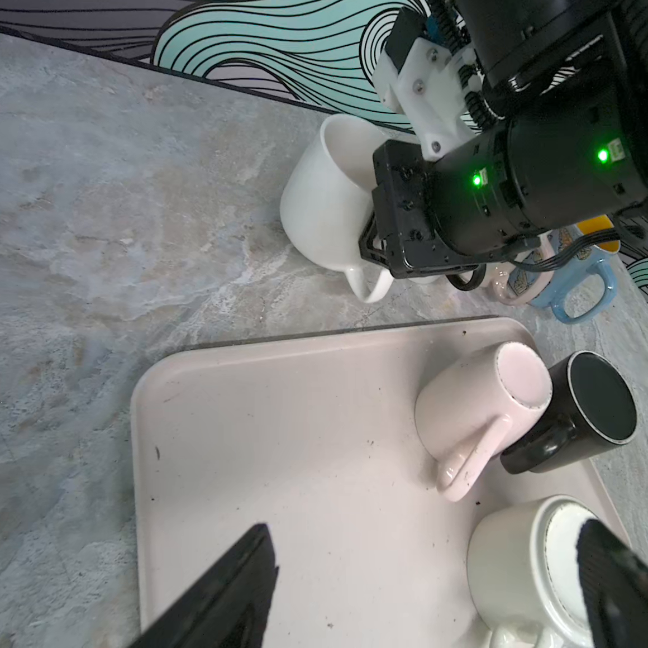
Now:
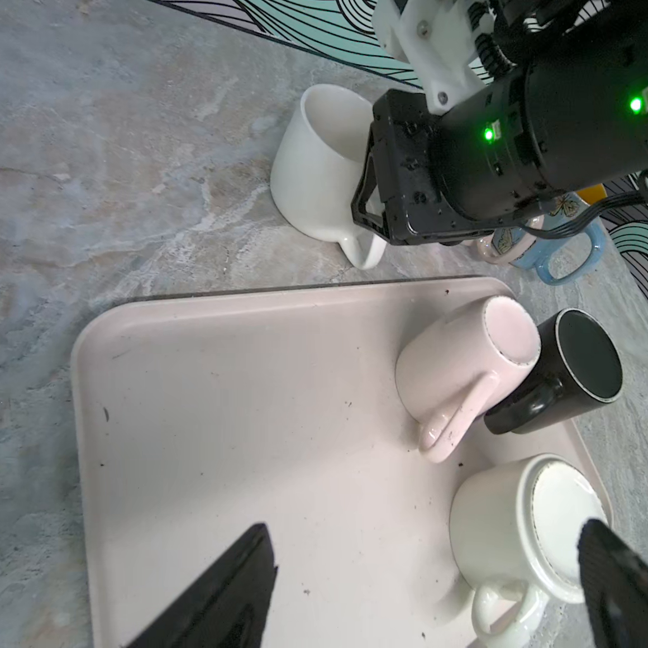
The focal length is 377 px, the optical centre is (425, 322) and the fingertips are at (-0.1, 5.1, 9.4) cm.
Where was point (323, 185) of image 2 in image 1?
[334, 225]
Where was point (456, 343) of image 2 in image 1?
[471, 386]
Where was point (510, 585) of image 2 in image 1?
[526, 627]
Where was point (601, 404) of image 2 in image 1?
[616, 445]
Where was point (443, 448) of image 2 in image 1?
[459, 487]
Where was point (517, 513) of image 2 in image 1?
[531, 554]
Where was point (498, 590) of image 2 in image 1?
[514, 631]
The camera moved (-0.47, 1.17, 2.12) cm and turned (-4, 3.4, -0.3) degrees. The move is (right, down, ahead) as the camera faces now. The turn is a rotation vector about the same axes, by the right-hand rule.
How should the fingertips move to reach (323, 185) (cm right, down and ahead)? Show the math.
Match in image 1: (334, 225)
Lens distortion: small, but non-square pixels can throw off triangulation
Depth: about 28.9 cm
Right of the camera: about -7.8 cm
Down from the camera: about -9.8 cm
Offset = (right, down, depth) - fingertips = (-7.8, -9.8, 28.9) - (-0.1, 5.1, 9.4) = (-7.7, -14.9, 19.5) cm
Is that point where the fingertips would close? no
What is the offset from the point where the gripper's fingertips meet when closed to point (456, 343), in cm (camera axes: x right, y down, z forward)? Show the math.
Match in image 1: (471, 386)
Lens distortion: small, but non-square pixels can throw off triangulation
Depth: about 26.0 cm
Right of the camera = (x - centre x) * depth / focal length = (456 - 425) * 26.0 / 377 = 2.1 cm
Down from the camera = (y - centre y) * depth / focal length = (343 - 322) * 26.0 / 377 = 1.4 cm
Offset = (right, down, depth) - fingertips = (2.1, 1.4, 26.0) - (-0.1, 5.1, 9.4) = (2.2, -3.7, 16.6) cm
Is that point where the fingertips would close? no
